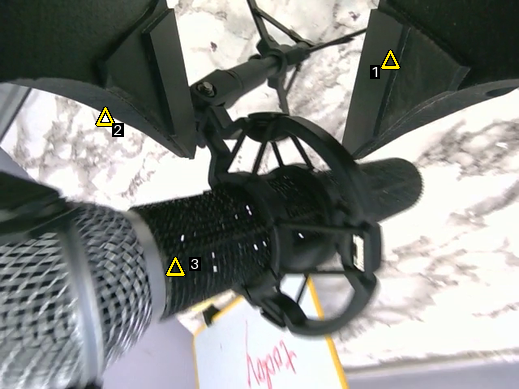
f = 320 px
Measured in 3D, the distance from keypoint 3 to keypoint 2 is 43.3 centimetres.
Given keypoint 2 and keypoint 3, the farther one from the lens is keypoint 2.
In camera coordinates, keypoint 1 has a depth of 9.9 centimetres.
